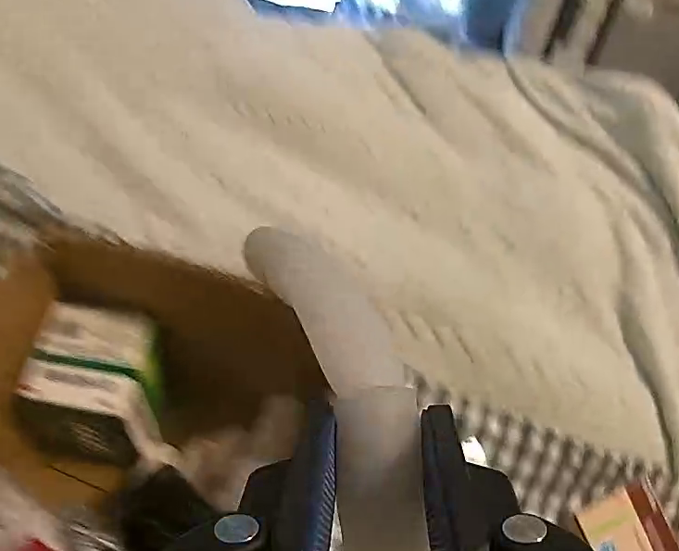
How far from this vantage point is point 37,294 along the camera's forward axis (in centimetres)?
34.8

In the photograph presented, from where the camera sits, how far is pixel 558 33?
69.86 inches

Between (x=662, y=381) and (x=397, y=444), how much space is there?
450 mm

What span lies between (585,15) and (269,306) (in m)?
1.849

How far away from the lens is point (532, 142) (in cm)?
64.7

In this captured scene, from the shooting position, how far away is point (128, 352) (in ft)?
1.137

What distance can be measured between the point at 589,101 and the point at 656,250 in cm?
25.9

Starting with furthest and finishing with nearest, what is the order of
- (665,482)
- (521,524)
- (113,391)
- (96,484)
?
1. (665,482)
2. (96,484)
3. (113,391)
4. (521,524)

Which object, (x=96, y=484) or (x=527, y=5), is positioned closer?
(x=96, y=484)

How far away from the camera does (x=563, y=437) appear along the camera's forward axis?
0.417 m

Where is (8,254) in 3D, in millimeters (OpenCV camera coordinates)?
(-282, -18, 428)

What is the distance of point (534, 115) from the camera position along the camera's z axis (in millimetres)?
699

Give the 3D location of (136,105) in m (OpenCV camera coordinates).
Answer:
(-0.228, -0.189, 0.591)

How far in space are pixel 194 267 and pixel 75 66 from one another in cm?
43.8

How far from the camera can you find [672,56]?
174.4 centimetres

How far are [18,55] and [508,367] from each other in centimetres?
65.8

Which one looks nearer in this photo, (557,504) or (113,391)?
(113,391)

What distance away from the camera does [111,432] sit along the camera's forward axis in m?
0.333

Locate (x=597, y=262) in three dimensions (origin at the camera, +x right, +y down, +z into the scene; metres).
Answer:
(0.264, -0.013, 0.546)

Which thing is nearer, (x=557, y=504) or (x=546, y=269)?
(x=557, y=504)

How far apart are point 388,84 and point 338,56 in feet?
0.272

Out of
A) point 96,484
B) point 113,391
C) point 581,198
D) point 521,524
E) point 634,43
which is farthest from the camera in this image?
point 634,43

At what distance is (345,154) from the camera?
60.1 centimetres
